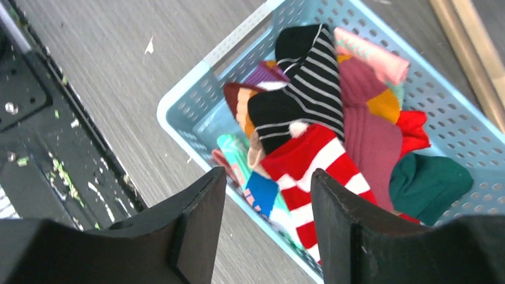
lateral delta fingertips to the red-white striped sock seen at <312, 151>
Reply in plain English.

It comes to 3.4 cm to the right.

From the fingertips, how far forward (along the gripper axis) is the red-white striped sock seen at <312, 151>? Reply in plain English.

4.9 cm in the pointing direction.

